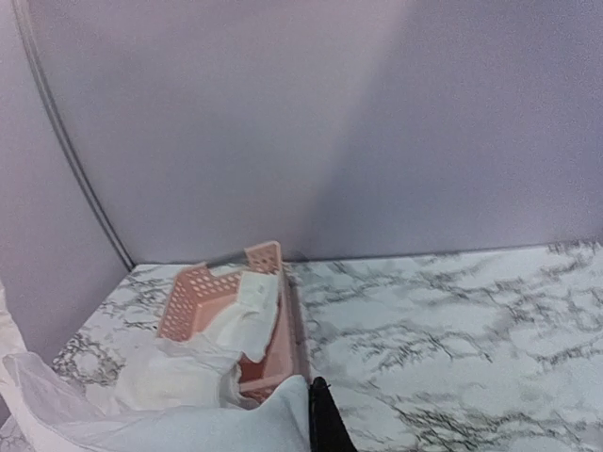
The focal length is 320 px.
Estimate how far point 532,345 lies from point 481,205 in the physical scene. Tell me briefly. They're about 0.233 meters apart.
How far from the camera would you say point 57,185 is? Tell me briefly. Depth: 0.656 meters.
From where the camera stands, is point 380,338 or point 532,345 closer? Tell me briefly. Point 532,345 is the nearer one.
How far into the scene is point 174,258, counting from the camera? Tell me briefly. I'd estimate 0.781 meters.
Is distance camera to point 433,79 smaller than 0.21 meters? no
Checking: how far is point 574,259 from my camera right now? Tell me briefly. Its depth is about 0.401 meters.
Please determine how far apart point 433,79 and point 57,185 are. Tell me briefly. Around 0.861 meters, point to point.
